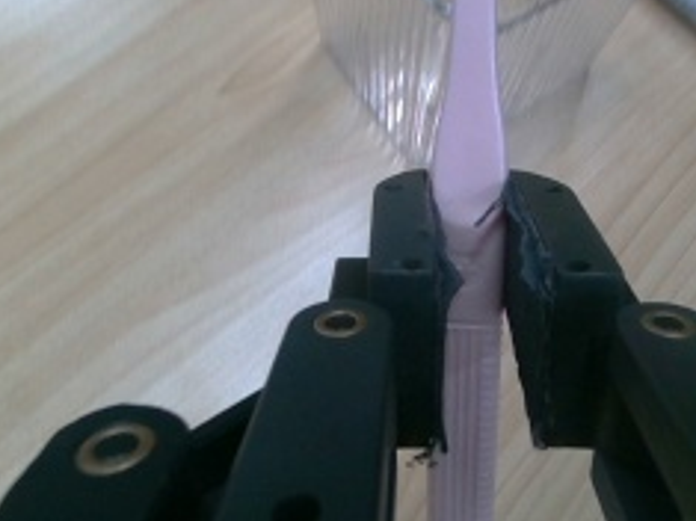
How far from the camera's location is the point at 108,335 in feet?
0.820

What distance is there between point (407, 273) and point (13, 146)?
0.245 metres

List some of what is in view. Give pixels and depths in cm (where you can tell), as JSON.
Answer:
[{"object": "clear ribbed plastic cup", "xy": [392, 31]}, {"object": "pink toothbrush", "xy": [469, 105], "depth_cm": 8.9}, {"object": "wooden table", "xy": [51, 179], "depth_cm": 26.9}]

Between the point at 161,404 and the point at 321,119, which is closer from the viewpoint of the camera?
the point at 161,404

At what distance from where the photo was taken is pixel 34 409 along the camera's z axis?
24.3cm

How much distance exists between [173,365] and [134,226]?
58 millimetres

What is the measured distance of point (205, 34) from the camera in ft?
0.945

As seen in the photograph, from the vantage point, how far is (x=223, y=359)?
246 millimetres

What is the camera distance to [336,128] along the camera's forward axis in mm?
273

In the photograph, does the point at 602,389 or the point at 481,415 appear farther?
the point at 481,415

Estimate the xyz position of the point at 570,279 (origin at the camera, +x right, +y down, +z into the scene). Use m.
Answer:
(0.027, 0.002, 0.074)

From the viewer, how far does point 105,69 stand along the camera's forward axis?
0.929 feet

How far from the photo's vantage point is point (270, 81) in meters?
0.280

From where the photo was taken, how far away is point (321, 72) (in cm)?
28.1

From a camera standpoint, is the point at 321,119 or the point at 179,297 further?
the point at 321,119

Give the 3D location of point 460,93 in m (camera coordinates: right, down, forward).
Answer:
(0.016, -0.024, 0.089)

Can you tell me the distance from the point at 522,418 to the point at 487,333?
0.153 metres

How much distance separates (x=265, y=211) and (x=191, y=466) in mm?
203
